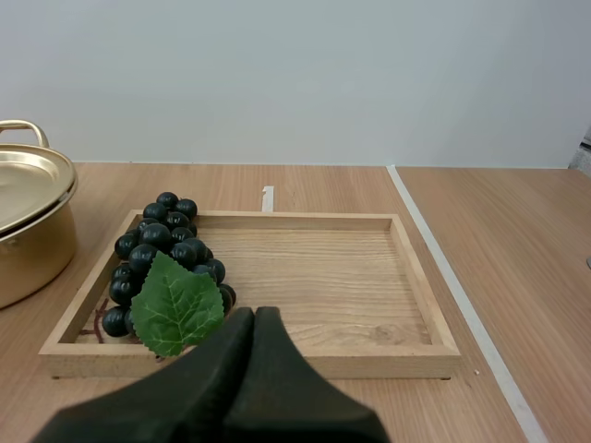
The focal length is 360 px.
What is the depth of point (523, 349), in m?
0.26
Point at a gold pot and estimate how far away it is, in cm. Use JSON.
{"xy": [38, 175], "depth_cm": 30.5}
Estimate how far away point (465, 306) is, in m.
0.29
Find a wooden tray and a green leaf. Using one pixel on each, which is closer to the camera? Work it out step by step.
Wooden tray: pixel (343, 277), depth ≈ 30.1 cm
Green leaf: pixel (177, 308), depth ≈ 21.8 cm
Comparison: 21.8 < 30.1
Closer to the camera: green leaf
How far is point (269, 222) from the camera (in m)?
0.35
